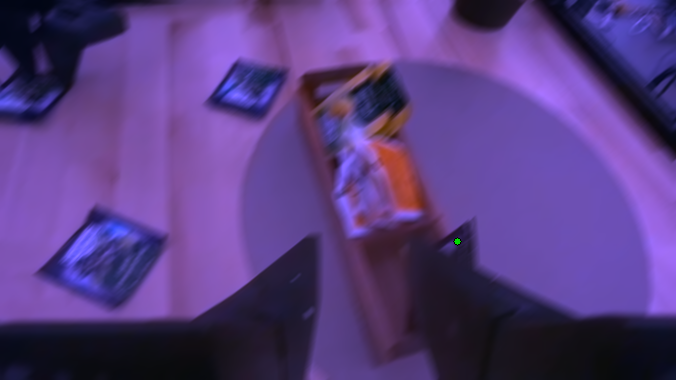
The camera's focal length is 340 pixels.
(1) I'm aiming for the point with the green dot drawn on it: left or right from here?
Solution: right
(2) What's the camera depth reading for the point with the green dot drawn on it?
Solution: 8.6 inches
